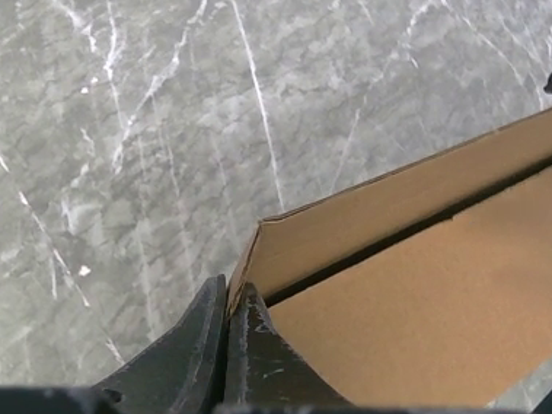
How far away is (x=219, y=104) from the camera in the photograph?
41.1 cm

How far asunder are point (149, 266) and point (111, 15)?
0.599 feet

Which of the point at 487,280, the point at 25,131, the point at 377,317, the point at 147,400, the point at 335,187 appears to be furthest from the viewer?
the point at 335,187

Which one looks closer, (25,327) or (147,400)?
(147,400)

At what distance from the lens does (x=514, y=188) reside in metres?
0.224

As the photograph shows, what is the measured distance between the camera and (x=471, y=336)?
0.632 feet

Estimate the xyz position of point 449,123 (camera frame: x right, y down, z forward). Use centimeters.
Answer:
(14.8, -7.1, 49.3)

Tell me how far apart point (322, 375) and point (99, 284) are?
206 millimetres

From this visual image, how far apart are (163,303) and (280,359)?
10.54 inches

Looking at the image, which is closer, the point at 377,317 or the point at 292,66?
the point at 377,317

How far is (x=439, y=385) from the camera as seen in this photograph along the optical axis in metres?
0.183

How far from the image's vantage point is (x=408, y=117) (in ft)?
1.565

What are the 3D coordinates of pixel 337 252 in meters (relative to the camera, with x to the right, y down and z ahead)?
(0.019, 0.015, 0.183)

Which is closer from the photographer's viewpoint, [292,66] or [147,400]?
[147,400]

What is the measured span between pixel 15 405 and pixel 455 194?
7.65 inches

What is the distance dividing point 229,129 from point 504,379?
0.872 feet

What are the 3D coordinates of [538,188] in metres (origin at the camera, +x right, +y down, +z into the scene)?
(0.104, -0.007, 0.228)

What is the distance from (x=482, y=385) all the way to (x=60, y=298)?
0.777 feet

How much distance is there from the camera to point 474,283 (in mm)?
200

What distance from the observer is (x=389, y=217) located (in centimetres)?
18.7

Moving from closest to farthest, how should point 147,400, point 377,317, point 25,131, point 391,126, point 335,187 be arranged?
point 147,400
point 377,317
point 25,131
point 335,187
point 391,126

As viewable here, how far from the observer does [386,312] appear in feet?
0.601

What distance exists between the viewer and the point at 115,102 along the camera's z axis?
0.380 metres
